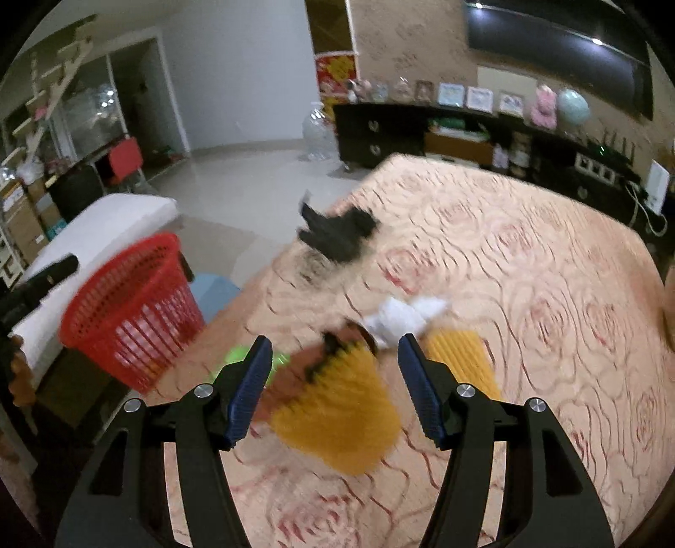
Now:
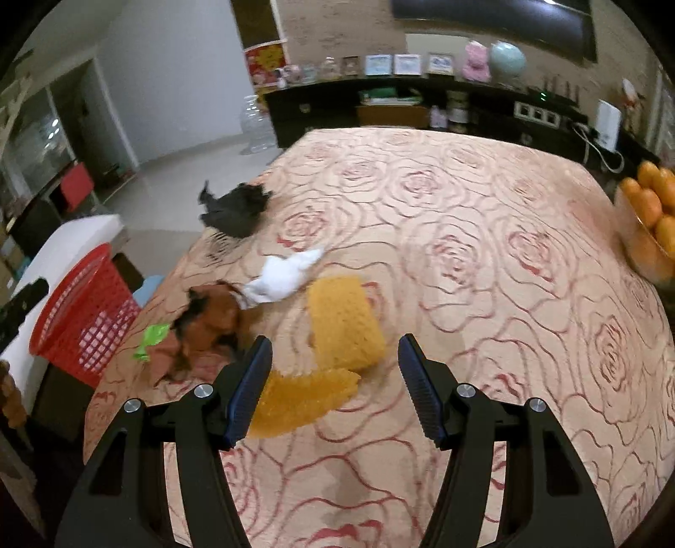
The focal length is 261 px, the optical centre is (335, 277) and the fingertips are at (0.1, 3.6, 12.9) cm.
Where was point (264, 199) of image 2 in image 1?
[371, 227]
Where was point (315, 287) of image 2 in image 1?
[438, 338]
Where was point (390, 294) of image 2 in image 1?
[499, 352]
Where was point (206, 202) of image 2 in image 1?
[309, 219]
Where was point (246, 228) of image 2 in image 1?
[348, 254]
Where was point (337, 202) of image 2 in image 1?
[441, 245]
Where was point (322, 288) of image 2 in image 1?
[448, 342]
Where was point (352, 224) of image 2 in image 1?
[459, 272]
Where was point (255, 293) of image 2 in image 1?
[376, 336]
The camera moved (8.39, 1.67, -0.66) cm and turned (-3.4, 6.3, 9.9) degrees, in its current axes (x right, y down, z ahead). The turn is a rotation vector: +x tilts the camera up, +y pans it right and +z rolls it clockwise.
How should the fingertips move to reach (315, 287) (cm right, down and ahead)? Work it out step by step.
In image 1: (438, 338)
Lens distortion: too large to triangulate
Depth: about 20.7 cm
Right of the camera = (x - centre x) * depth / focal length = (315 - 335) * 20.7 / 261 = -1.6 cm
Down from the camera = (y - centre y) * depth / focal length = (287 - 277) * 20.7 / 261 = 0.8 cm
Offset = (right, down, depth) - fingertips = (-1.6, 0.8, 20.7) - (0.1, 3.6, 12.9) = (-1.7, -2.8, 7.8) cm
Between the fingers? no
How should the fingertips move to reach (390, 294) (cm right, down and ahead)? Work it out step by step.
In image 1: (499, 352)
Lens distortion: too large to triangulate
Depth: about 21.3 cm
Right of the camera = (x - centre x) * depth / focal length = (390 - 335) * 21.3 / 261 = 4.5 cm
Down from the camera = (y - centre y) * depth / focal length = (294 - 277) * 21.3 / 261 = 1.4 cm
Offset = (right, down, depth) - fingertips = (4.5, 1.4, 21.3) - (0.1, 3.6, 12.9) = (4.4, -2.2, 8.4) cm
Between the fingers? no
